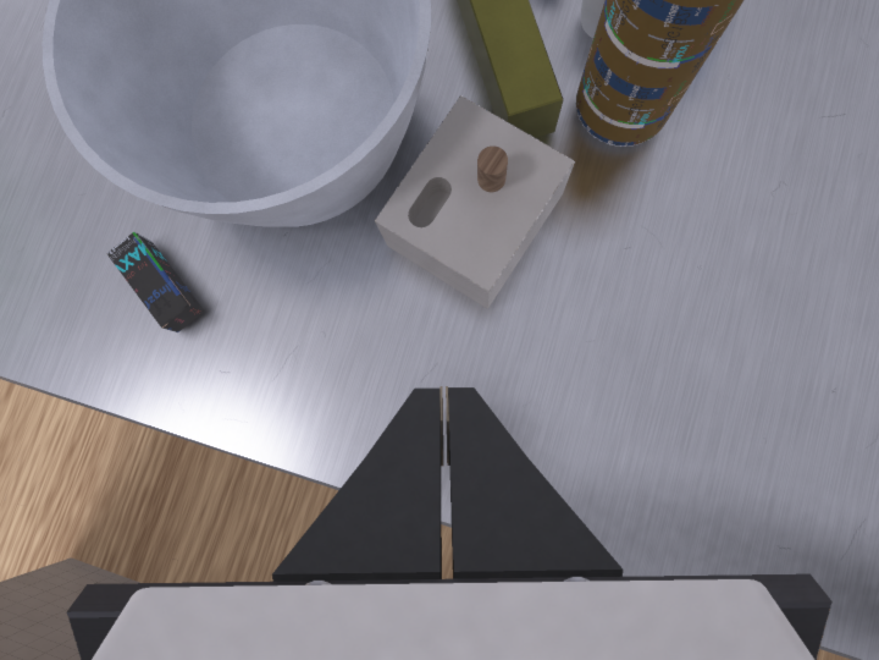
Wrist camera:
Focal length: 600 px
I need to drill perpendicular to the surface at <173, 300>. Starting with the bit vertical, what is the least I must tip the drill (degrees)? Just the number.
1
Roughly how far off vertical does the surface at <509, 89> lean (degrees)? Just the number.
90
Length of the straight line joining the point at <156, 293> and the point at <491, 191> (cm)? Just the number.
18.7
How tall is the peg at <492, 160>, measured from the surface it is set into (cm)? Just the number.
2.1
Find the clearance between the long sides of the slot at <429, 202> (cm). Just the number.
1.3
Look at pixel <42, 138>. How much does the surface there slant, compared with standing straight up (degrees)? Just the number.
90
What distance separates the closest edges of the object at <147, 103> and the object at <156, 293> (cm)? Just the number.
3.6
